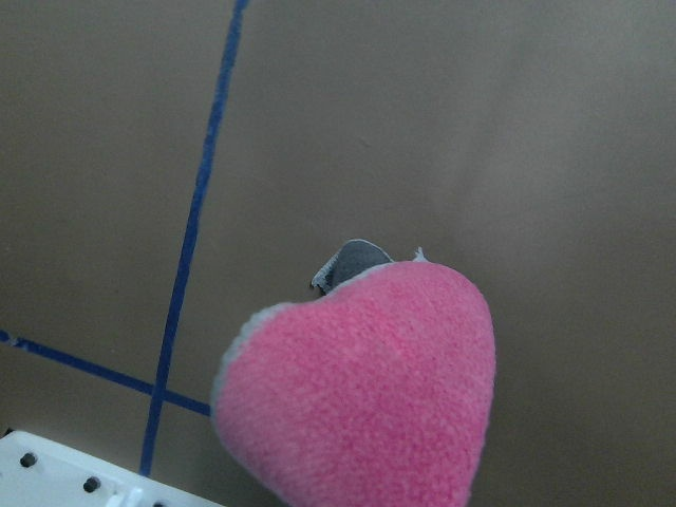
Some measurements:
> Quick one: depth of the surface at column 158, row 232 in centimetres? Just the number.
33.7
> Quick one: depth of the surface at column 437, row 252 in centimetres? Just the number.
30.5
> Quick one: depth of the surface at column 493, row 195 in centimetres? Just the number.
29.3
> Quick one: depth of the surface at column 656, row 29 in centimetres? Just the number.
26.1
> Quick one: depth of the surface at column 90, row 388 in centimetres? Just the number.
37.4
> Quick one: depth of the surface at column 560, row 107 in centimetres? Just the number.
27.7
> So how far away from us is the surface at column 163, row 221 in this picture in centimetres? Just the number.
33.4
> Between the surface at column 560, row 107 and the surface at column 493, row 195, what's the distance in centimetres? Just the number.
6.1
